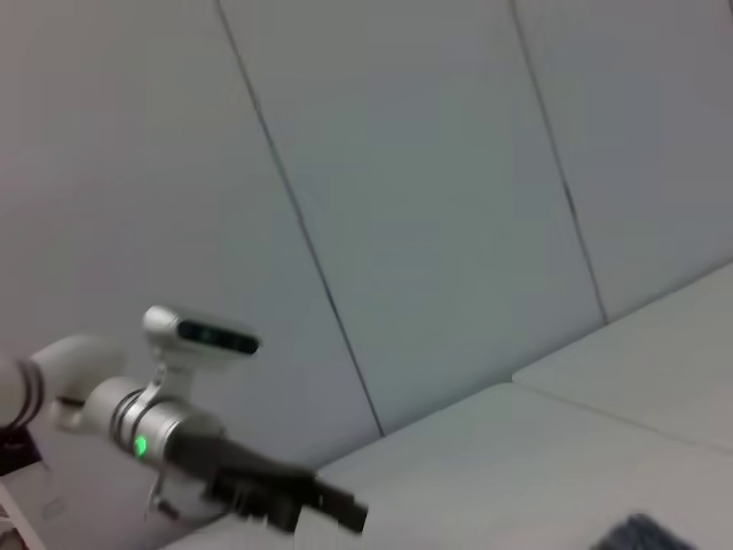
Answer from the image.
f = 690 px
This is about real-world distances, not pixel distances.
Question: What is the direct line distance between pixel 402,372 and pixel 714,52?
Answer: about 0.688 metres

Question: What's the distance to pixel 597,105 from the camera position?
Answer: about 1.017 metres

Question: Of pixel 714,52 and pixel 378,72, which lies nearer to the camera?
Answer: pixel 378,72

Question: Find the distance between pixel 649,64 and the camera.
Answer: about 1.038 metres

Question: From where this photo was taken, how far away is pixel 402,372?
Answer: about 0.957 metres

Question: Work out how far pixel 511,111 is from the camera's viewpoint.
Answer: about 0.974 metres

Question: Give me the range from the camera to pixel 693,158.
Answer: about 1.080 metres

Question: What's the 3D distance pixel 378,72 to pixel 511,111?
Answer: about 0.201 metres

